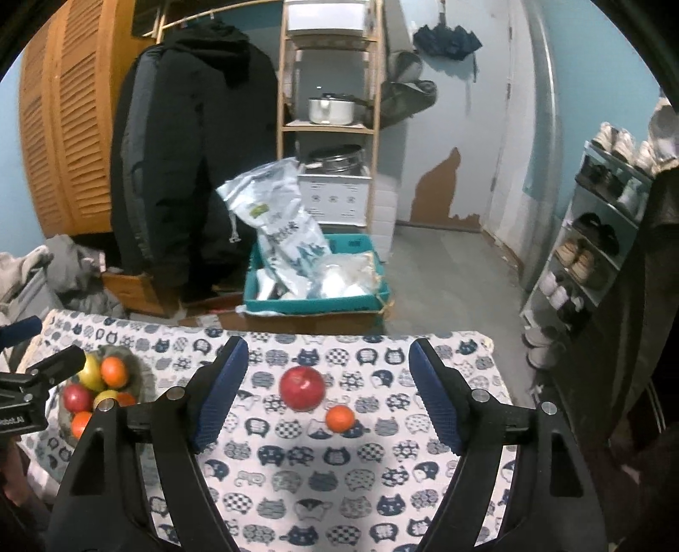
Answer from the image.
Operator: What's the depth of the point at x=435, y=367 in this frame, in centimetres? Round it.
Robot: 9
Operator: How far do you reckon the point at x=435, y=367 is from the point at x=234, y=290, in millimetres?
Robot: 960
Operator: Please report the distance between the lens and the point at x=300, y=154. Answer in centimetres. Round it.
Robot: 95
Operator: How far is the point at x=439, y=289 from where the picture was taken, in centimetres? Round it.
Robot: 121
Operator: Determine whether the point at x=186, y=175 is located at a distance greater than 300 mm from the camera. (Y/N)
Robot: Y.
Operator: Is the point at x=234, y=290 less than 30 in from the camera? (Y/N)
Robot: N.
